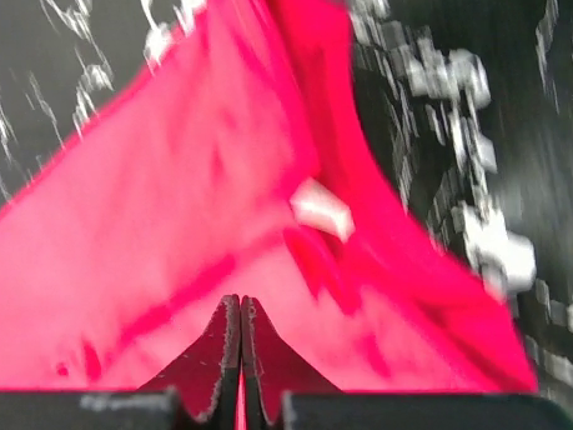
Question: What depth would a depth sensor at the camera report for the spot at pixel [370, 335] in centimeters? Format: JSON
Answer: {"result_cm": 23.9}

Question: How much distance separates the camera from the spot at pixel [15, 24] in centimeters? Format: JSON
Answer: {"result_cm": 28.1}

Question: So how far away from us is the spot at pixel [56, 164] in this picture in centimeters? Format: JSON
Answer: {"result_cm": 29.1}

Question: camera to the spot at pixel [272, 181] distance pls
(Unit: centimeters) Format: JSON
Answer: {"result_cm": 24.1}

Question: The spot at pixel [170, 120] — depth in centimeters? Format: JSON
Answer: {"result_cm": 25.7}

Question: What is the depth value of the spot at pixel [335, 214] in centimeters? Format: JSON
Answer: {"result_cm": 23.4}

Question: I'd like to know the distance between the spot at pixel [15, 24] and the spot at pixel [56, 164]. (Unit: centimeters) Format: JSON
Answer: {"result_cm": 8.4}

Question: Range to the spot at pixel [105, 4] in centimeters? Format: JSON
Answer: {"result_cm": 25.9}

